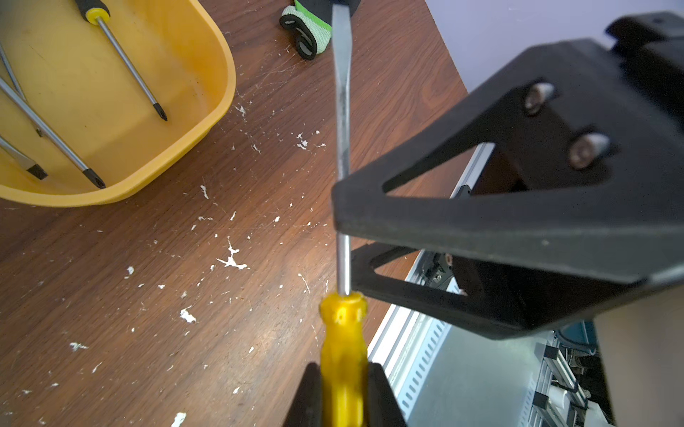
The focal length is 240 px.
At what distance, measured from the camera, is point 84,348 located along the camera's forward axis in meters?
0.178

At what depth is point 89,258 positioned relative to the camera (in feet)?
0.596

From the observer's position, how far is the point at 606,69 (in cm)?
6.6

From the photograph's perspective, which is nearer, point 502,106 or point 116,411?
point 502,106

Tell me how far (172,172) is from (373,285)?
209mm

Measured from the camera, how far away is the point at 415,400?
358mm

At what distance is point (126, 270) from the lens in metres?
0.193

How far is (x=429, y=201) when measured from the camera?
0.065 metres

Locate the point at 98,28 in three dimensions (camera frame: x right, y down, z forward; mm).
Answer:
(-192, -150, 189)

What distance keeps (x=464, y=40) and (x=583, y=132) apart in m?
0.552

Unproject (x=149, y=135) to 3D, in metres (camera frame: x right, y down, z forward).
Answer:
(-0.164, -0.076, 0.203)

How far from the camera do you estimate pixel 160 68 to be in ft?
0.690

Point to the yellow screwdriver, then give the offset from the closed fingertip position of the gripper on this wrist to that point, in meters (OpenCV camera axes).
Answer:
[342,324], offset (0.000, -0.022, -0.017)

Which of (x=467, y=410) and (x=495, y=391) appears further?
(x=495, y=391)

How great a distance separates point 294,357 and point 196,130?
223mm

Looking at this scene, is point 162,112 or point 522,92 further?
point 162,112

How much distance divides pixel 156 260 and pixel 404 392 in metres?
0.346

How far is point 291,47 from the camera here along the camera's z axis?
0.283 metres
